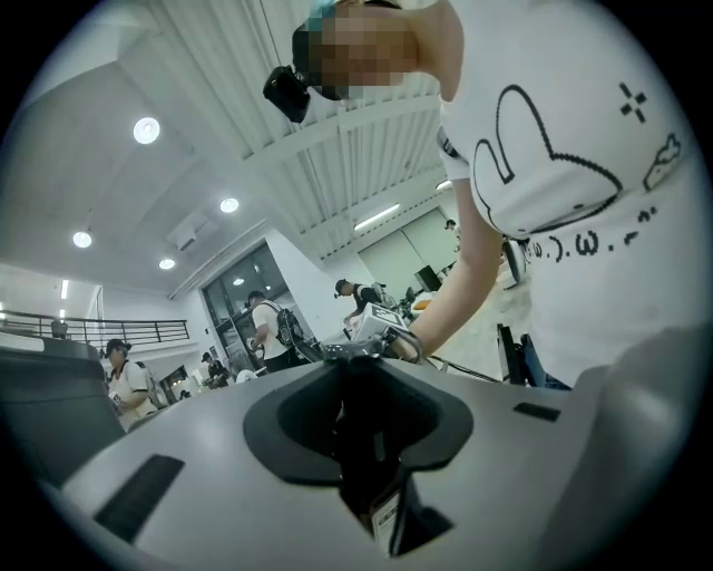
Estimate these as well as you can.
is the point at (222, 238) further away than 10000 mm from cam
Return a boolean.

false

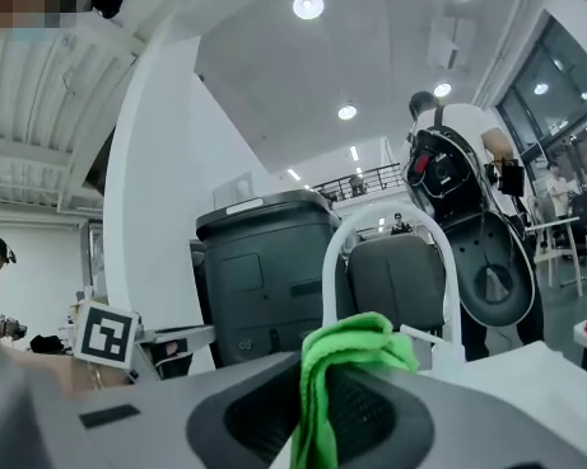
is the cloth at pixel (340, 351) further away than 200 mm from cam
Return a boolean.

false

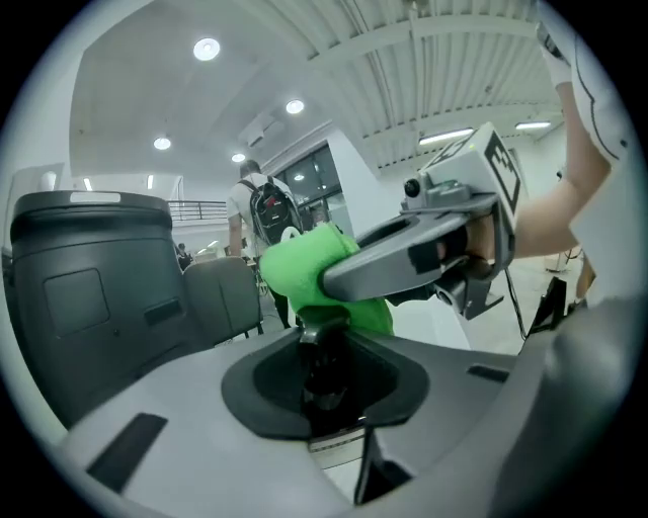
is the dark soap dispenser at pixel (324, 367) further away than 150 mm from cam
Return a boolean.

false

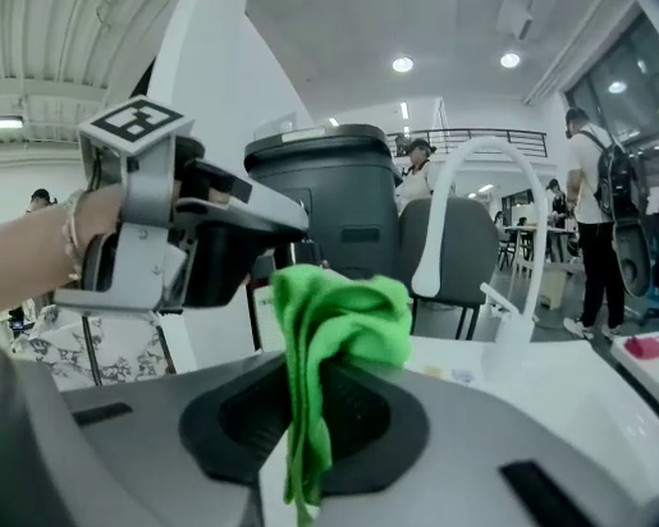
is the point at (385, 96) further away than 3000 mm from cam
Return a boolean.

true

